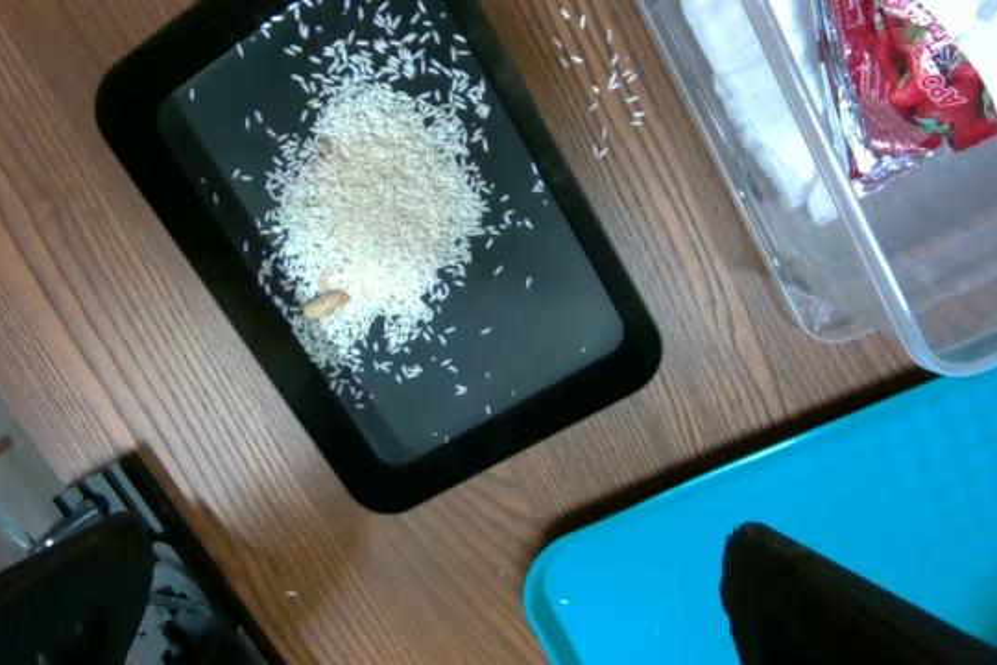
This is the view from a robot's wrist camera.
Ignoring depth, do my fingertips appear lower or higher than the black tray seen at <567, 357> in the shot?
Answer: The fingertips are lower in the shot.
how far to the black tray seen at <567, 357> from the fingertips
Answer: It's 0.263 m.
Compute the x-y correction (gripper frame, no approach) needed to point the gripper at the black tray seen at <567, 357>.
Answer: It's 0.073 m to the right and 0.092 m down.
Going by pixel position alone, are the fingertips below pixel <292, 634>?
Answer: No.
